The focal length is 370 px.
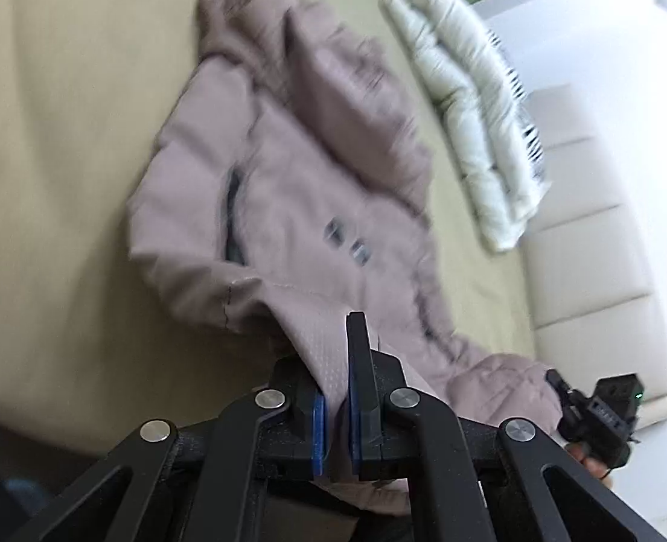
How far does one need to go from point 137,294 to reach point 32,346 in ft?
0.237

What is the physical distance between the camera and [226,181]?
0.265 m

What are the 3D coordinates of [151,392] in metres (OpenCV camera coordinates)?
(-0.102, 0.071, 0.185)

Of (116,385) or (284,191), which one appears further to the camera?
(284,191)

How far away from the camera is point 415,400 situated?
83 millimetres

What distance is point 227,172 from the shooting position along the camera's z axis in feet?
0.873

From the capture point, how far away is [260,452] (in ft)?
0.233

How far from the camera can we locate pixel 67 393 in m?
0.145

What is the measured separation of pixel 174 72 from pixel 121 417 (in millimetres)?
247

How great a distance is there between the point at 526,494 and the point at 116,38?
328 mm

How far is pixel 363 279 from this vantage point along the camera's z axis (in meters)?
0.383

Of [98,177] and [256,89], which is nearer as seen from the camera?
[98,177]

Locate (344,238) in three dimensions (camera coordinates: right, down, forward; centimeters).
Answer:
(1.1, -3.2, 37.3)

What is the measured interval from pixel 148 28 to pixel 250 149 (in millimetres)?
139

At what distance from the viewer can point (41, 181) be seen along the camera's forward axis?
15.5 centimetres

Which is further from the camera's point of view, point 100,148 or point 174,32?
point 174,32

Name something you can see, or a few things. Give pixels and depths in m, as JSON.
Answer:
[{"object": "mauve puffer coat", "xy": [287, 178], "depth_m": 0.325}]

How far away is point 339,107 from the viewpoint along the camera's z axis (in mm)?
330
